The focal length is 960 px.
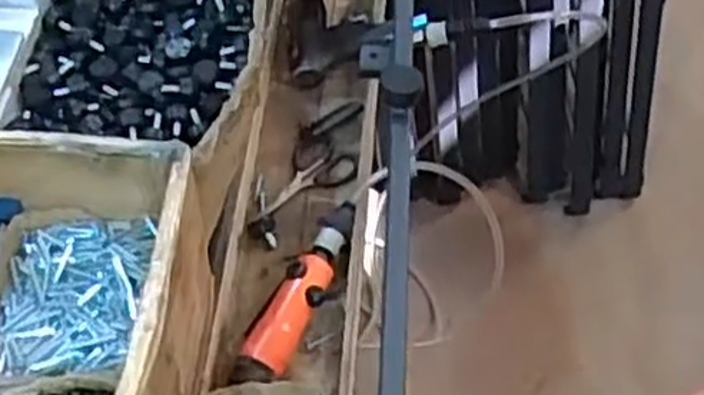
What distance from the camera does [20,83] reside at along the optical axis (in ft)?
3.101

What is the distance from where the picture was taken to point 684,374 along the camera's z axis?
1.639 metres

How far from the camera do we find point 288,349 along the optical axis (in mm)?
836

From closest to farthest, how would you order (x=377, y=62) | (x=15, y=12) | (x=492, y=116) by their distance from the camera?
(x=377, y=62) → (x=15, y=12) → (x=492, y=116)

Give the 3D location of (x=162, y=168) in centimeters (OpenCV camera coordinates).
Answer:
(-14.8, -2.3, 74.9)

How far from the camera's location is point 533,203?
1731 mm

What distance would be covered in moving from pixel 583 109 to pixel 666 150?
27.9 centimetres

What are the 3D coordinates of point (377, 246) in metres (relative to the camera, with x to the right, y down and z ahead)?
(0.043, 0.084, 1.674)

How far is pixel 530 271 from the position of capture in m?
1.688

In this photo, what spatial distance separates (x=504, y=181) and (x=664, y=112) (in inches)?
12.33

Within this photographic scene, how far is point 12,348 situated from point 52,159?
0.151 meters

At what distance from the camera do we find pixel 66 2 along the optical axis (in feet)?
3.380

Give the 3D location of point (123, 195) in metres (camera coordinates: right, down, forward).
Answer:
(-0.188, -0.002, 0.790)

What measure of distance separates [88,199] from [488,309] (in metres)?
0.972

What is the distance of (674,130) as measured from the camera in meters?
1.748

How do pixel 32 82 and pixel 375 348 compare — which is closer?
pixel 32 82

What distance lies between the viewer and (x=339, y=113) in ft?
3.443

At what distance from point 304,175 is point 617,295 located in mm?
873

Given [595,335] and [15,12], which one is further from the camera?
[595,335]

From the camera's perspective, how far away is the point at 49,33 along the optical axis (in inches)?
38.81

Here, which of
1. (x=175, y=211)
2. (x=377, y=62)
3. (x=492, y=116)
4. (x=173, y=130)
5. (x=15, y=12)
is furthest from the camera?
(x=492, y=116)

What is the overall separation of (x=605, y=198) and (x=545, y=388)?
0.359 m

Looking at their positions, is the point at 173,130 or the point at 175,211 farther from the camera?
the point at 173,130
